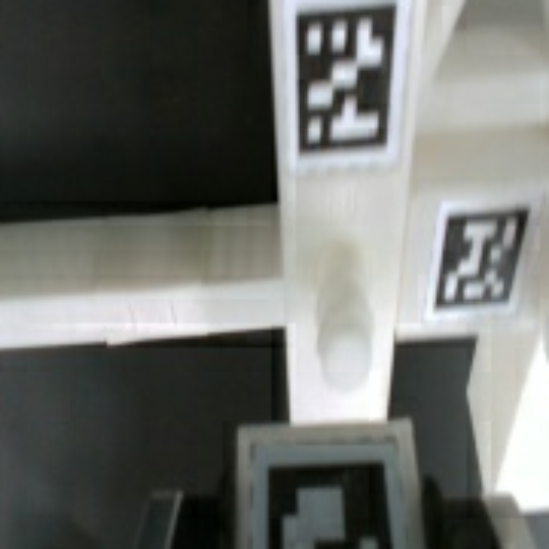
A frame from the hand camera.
In this image, the depth of pixel (68,382) is roughly 31 centimetres.
From the lens, pixel (135,41) is about 21 centimetres away.
Taking depth into account, pixel (86,337) and pixel (68,382) are 8 centimetres apart.
